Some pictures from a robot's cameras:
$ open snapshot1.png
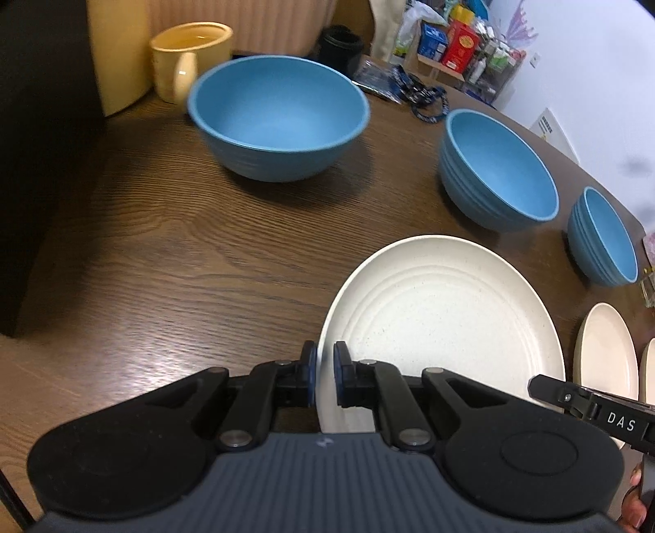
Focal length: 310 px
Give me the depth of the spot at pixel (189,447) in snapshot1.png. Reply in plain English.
The depth of the spot at pixel (189,447) in snapshot1.png is 5.2 centimetres.
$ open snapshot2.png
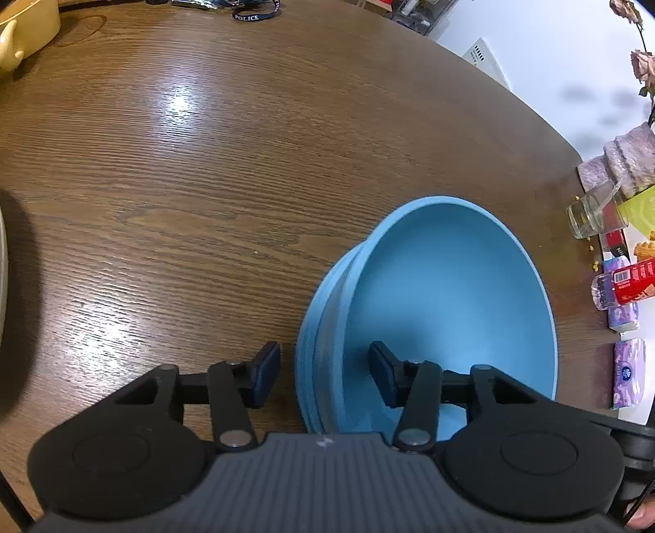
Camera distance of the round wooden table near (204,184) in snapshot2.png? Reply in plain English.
The round wooden table near (204,184) in snapshot2.png sits 20.3 centimetres from the camera.
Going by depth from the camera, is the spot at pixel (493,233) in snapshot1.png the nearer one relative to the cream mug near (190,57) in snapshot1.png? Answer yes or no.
No.
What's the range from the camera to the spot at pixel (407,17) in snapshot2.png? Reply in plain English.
The photo places the spot at pixel (407,17) in snapshot2.png at a depth of 134.6 centimetres.
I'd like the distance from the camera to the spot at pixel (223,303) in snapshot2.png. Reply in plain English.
In camera coordinates, the spot at pixel (223,303) in snapshot2.png has a depth of 18.8 centimetres.
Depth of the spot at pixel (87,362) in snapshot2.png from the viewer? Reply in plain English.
Along the camera's viewing axis, the spot at pixel (87,362) in snapshot2.png is 14.5 centimetres out.
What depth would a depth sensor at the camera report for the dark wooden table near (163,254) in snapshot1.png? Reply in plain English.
By my estimate, the dark wooden table near (163,254) in snapshot1.png is 21.5 centimetres from the camera.
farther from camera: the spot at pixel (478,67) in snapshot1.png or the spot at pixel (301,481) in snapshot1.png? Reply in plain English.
Of the spot at pixel (478,67) in snapshot1.png and the spot at pixel (301,481) in snapshot1.png, the more remote from the camera is the spot at pixel (478,67) in snapshot1.png.
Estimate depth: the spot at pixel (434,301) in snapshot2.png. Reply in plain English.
The camera is separated from the spot at pixel (434,301) in snapshot2.png by 18.0 centimetres.
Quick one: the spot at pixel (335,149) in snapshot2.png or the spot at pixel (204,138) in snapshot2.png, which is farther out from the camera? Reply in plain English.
Depth comparison of the spot at pixel (204,138) in snapshot2.png and the spot at pixel (335,149) in snapshot2.png: the farther is the spot at pixel (335,149) in snapshot2.png.
